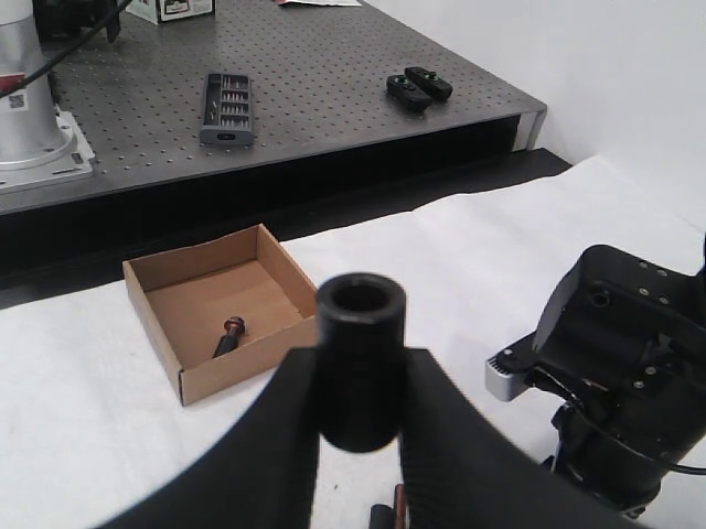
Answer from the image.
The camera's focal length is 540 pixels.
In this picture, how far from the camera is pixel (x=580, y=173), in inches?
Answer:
34.2 in or so.
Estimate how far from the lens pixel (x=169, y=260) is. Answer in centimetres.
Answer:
55.6 cm or so.
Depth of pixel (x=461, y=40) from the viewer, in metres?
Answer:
I'd say 1.075 m.
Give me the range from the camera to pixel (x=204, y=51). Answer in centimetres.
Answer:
I'd estimate 93.8 cm.
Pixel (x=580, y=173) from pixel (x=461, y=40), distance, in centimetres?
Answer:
Looks like 38.3 cm.
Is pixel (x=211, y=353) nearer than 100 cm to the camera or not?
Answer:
yes
